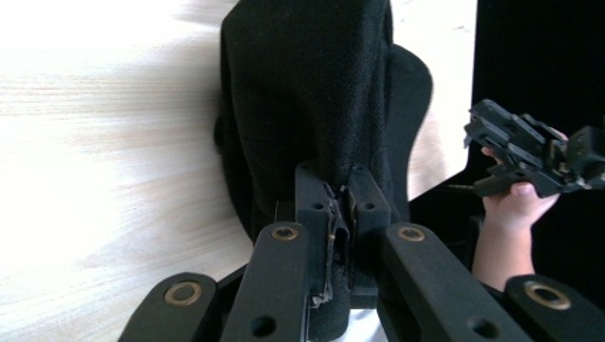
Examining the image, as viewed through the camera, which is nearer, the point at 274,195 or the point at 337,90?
the point at 337,90

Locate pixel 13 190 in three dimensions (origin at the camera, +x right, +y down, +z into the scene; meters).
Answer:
(-0.130, 0.009, 0.139)

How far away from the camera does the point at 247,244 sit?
23.9 cm

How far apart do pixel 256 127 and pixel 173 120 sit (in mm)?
75

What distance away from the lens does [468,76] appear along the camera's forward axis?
0.58 metres

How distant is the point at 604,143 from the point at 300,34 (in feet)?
1.25

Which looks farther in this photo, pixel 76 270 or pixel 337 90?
pixel 76 270

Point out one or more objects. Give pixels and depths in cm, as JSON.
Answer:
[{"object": "black fabric", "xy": [314, 107], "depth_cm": 10.3}]

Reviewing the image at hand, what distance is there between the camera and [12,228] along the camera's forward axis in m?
0.14

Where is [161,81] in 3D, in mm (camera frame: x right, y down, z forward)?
(-82, -52, 180)

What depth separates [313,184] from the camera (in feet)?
0.31

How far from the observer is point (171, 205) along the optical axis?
0.632 ft

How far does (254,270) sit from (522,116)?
0.43 meters

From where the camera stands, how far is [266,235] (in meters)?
0.07

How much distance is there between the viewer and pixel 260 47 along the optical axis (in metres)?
0.12

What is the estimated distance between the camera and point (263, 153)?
0.14 m

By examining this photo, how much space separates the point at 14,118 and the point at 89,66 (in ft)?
0.13

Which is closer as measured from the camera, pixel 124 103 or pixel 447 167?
pixel 124 103
